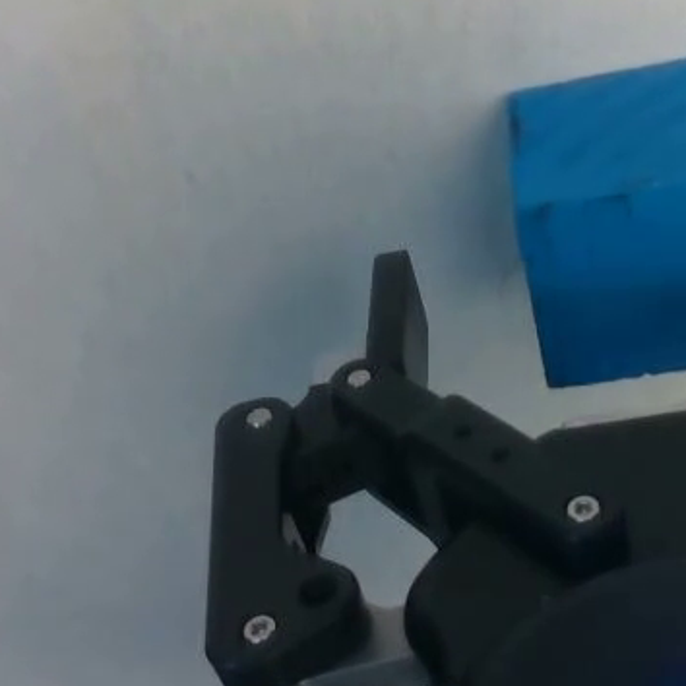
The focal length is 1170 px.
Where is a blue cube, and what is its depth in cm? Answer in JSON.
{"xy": [636, 163], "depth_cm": 23.9}
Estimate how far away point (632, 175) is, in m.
0.236
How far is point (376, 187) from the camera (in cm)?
28.9
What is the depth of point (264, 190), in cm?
29.0
